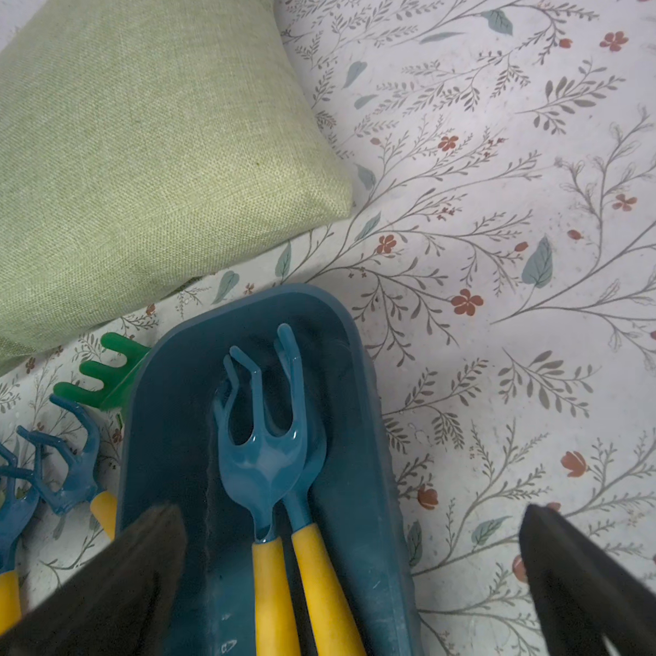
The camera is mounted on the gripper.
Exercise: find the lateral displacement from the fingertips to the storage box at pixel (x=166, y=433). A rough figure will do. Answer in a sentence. The lateral offset of the storage box at pixel (x=166, y=433) from the gripper fingertips is 0.13 m to the left.
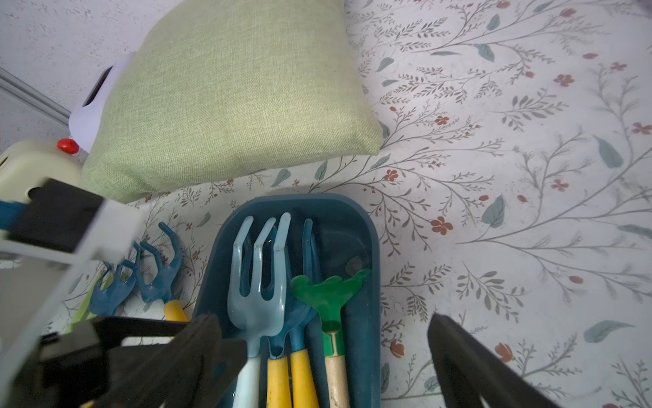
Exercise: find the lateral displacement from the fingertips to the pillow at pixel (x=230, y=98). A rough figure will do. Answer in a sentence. The lateral offset of the pillow at pixel (x=230, y=98) from the gripper fingertips is 0.10 m to the left.
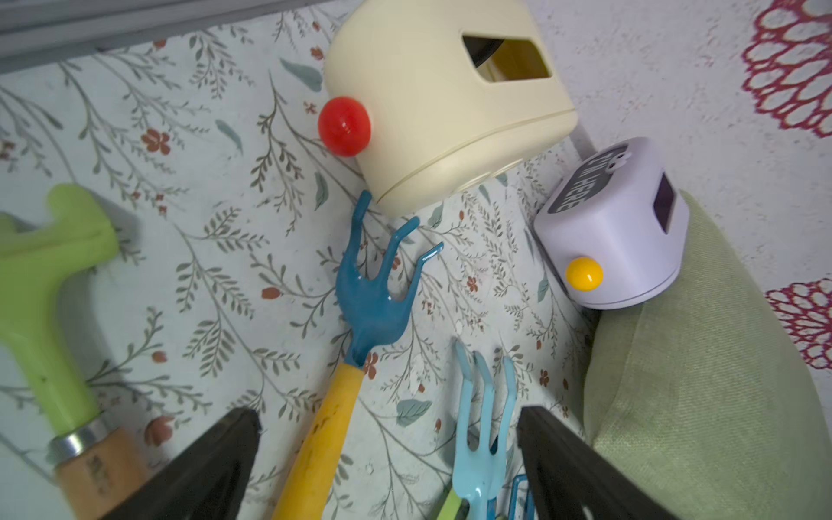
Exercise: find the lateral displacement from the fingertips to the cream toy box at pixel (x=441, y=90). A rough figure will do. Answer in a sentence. The lateral offset of the cream toy box at pixel (x=441, y=90) from the gripper fingertips is 0.02 m to the right.
